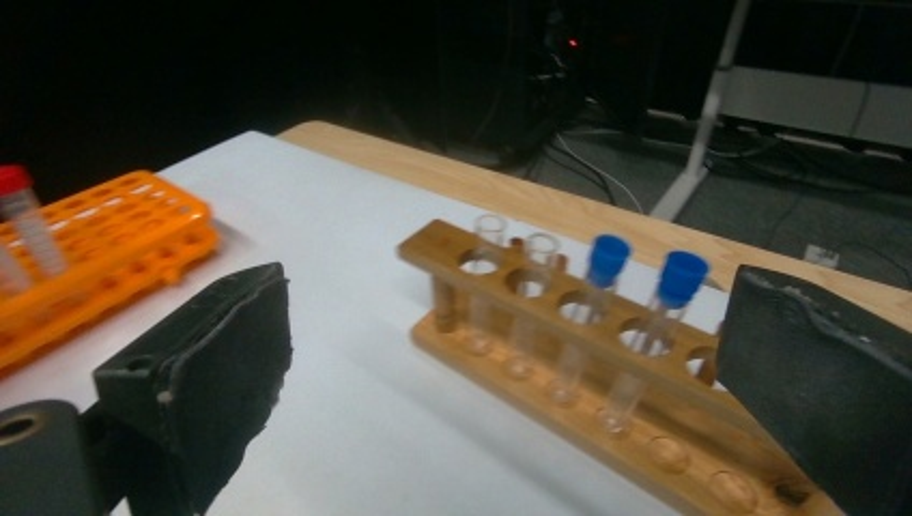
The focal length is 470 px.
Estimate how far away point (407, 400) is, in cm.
28.3
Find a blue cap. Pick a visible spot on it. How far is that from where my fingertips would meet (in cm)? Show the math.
Where the fingertips would meet: at (492, 284), depth ≈ 11.2 cm
Blue cap: at (685, 269), depth ≈ 17.8 cm
Ahead = object depth − fingertip depth = 17.8 − 11.2 = 6.6 cm
Right of the fingertips ≈ 7.9 cm
Down from the fingertips ≈ -0.2 cm
Straight-line distance = √(ahead² + right² + down²) = √(6.6² + 7.9² + (-0.2)²) = 10.3 cm
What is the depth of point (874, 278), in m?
1.229
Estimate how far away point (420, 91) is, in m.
1.591
